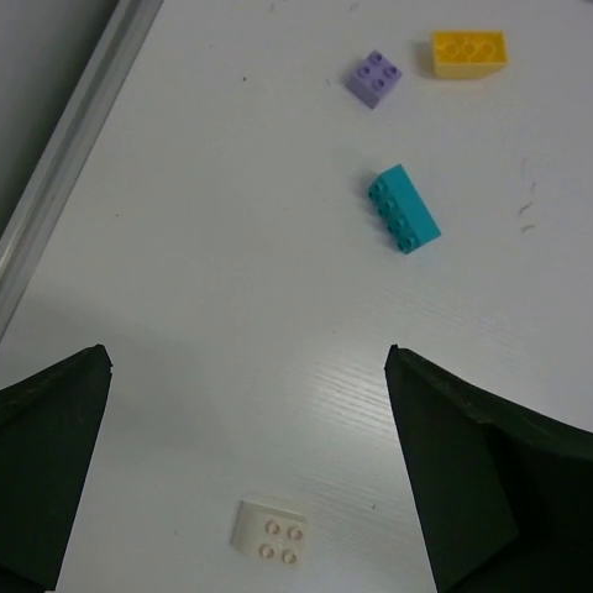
Input: Does hugging the left side of the frame give more or less clearance from the yellow plastic brick near x=465, y=54 than hugging the right side?
Output: more
Input: Going straight to the yellow plastic brick near x=465, y=54 from the small pale purple cube near x=371, y=80, does the wrist move toward the image's left or right side?
Output: right
Input: If the gripper closed right now aiming at the small pale purple cube near x=371, y=80, on which side of the gripper, from the camera's view, would the small pale purple cube near x=371, y=80 be left behind, left or right?
Output: right
